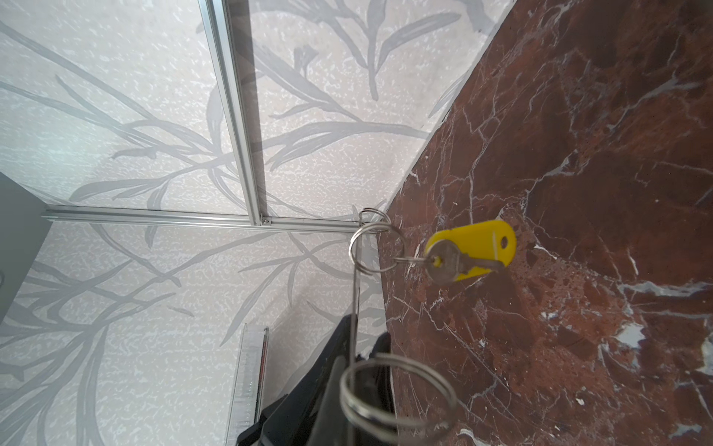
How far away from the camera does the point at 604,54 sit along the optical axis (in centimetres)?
22.7

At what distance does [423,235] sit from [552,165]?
27.9cm

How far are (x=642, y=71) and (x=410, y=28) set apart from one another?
28.5 cm

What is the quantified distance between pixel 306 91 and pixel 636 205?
0.460 m

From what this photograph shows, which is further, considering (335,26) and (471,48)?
(471,48)

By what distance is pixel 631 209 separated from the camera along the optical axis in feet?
0.669

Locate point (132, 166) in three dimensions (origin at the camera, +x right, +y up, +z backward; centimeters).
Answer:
(-51.2, 13.1, -59.8)

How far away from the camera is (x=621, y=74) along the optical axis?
21.4 centimetres

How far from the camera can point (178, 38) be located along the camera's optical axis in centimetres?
38.2

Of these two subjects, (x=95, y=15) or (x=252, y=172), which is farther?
(x=252, y=172)

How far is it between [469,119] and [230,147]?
48.9 cm

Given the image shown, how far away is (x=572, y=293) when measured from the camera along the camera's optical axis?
0.243 meters

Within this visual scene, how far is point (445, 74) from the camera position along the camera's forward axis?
44.7cm

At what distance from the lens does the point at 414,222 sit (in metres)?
0.572

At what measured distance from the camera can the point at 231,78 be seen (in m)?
0.395

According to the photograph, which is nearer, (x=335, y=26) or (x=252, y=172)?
(x=335, y=26)

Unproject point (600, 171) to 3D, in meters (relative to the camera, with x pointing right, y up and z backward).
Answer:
(0.228, 0.045, -0.226)
